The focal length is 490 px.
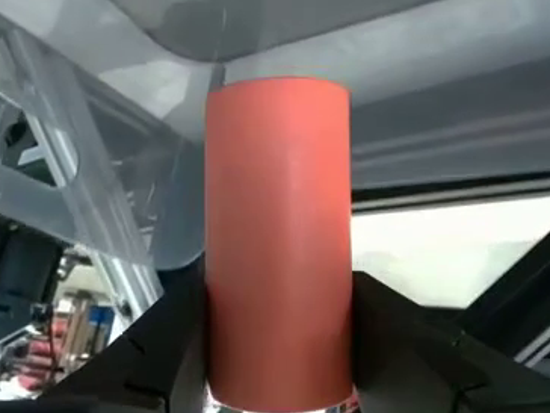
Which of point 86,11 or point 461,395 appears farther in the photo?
point 86,11

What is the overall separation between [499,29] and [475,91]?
0.098 feet

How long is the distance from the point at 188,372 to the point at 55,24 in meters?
0.17

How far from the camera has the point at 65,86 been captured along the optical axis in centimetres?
20.8

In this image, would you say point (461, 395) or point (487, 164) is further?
point (487, 164)

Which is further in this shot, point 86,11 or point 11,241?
point 11,241

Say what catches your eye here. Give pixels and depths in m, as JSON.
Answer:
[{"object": "orange-red block", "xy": [278, 235], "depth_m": 0.093}]

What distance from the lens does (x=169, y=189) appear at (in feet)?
0.79

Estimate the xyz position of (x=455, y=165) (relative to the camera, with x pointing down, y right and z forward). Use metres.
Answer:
(-0.016, 0.068, 0.194)

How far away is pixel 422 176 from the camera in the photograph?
201 mm

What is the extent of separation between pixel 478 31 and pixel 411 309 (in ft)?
0.38

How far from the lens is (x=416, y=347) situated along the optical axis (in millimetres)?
74

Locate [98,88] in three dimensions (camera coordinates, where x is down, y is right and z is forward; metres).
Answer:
(-0.053, -0.080, 0.218)

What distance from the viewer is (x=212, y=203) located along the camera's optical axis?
0.329 feet

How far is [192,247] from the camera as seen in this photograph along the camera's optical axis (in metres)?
0.22

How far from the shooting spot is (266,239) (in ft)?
0.30

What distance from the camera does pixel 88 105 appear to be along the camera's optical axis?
0.21 metres
